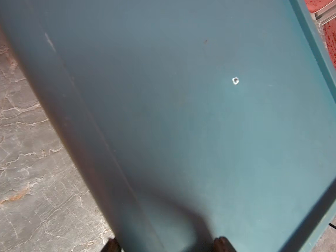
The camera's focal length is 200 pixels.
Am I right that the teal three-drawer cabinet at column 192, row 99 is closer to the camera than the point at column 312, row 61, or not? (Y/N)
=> Y
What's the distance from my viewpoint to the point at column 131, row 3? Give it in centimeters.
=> around 9.9 centimeters
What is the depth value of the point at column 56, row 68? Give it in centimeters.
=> around 7.3 centimeters
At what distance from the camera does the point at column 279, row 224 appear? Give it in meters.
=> around 0.112 meters
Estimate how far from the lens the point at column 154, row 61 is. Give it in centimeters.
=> around 9.9 centimeters
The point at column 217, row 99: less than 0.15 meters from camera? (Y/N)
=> Y
